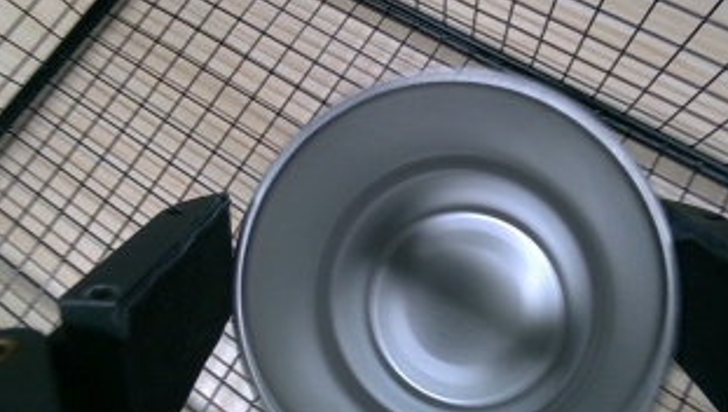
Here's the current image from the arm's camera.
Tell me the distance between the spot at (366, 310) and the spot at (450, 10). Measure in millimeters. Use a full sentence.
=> The actual distance between the spot at (366, 310) and the spot at (450, 10) is close to 146 millimeters.
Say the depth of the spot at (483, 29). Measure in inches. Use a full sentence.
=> The camera sees the spot at (483, 29) at a depth of 7.7 inches.
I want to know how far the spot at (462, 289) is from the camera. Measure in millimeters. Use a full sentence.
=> In camera coordinates, the spot at (462, 289) has a depth of 96 millimeters.
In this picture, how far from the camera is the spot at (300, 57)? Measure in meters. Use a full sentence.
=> The distance between the lens and the spot at (300, 57) is 0.205 meters.
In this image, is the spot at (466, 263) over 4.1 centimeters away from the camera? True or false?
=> true
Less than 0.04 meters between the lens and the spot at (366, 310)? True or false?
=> false
